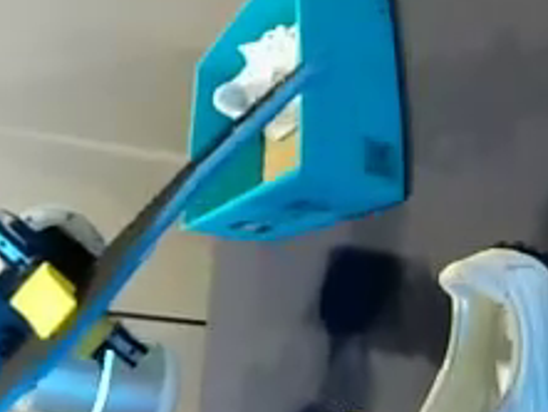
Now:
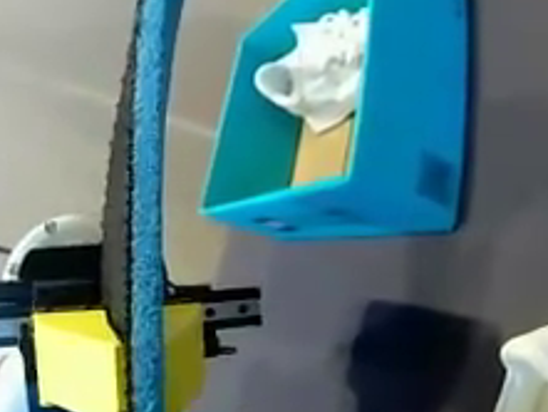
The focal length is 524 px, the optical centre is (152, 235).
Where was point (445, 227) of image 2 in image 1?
[395, 199]
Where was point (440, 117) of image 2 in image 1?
[374, 105]
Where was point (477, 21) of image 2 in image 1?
[398, 14]
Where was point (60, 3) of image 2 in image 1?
[26, 57]
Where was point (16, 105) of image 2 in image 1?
out of view
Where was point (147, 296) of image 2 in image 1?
moved
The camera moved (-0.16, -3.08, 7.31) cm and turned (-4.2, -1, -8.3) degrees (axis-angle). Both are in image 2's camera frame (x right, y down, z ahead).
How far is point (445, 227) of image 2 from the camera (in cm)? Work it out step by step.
Same point in image 1: (395, 199)
Lens distortion: too large to triangulate
Depth by eye ≈ 45.4 cm
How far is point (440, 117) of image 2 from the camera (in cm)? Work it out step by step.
Same point in image 1: (374, 105)
Lens distortion: too large to triangulate
Depth by eye ≈ 44.5 cm
